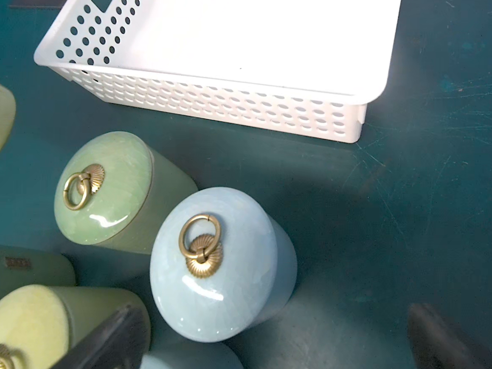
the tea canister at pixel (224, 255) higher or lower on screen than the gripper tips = higher
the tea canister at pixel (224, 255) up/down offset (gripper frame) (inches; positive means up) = -1.1
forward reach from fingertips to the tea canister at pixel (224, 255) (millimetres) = 61
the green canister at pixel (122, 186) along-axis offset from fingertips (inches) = 4.4
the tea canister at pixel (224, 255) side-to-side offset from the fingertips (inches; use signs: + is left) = 1.1
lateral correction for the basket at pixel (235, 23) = left
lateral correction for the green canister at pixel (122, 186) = left
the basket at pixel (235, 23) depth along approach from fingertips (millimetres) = 329
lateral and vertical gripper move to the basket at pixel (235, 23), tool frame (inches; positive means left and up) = [1.9, 3.0]
